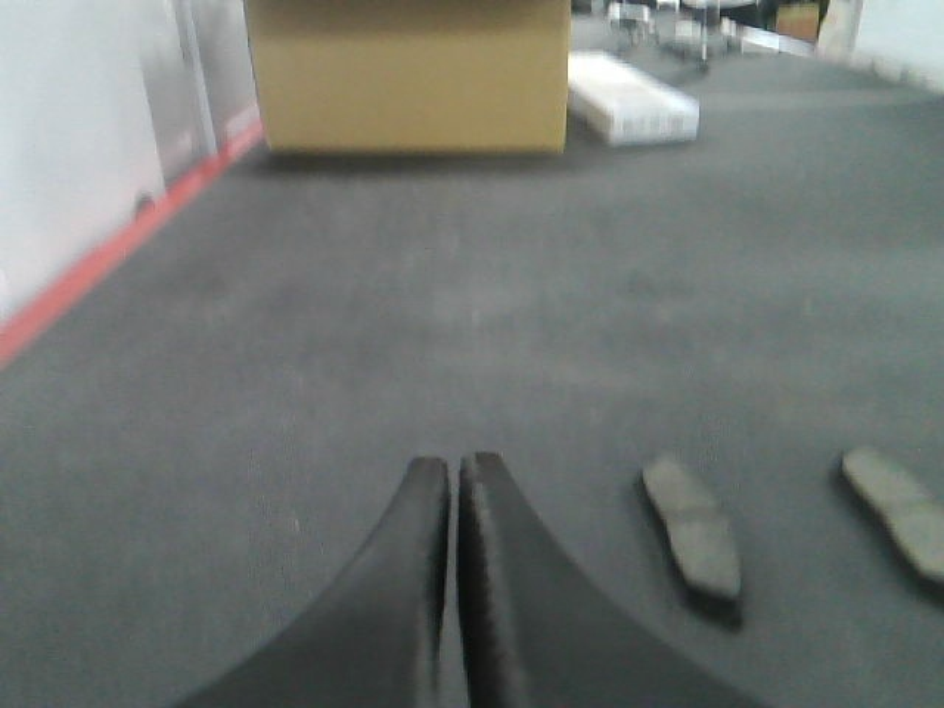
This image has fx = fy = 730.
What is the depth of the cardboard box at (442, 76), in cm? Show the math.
Actual size ≈ 44.6 cm
Endpoints: (255, 76), (565, 76)
Size in the image = 565 - 255 = 310 px
Distance from the camera = focal length × actual size / size in the image = 730 × 44.6 / 310 = 105.0 cm
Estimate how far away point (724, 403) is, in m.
0.495
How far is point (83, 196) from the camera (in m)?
0.791
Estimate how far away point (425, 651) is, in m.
0.073
